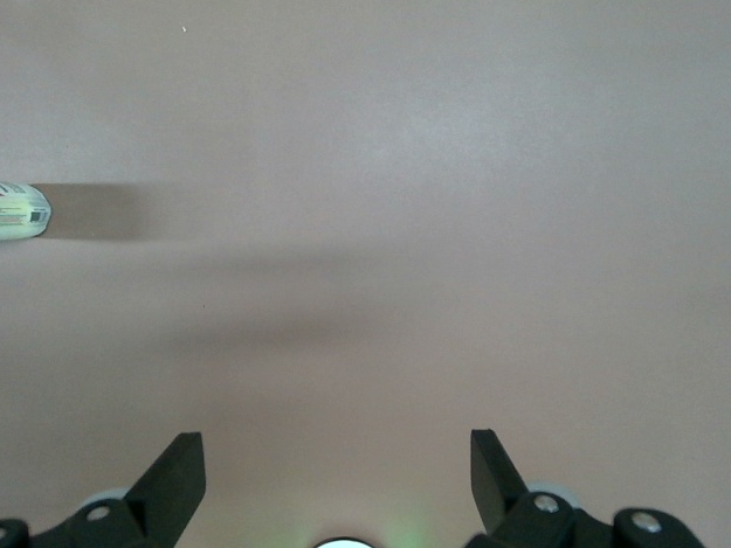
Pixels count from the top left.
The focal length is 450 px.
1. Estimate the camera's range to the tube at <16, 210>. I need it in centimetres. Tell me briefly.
The camera is 55.2cm from the tube at <16, 210>.
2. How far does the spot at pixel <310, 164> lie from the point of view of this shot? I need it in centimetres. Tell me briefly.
Looks like 60.3cm.
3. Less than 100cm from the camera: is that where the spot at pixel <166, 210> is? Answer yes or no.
Yes.
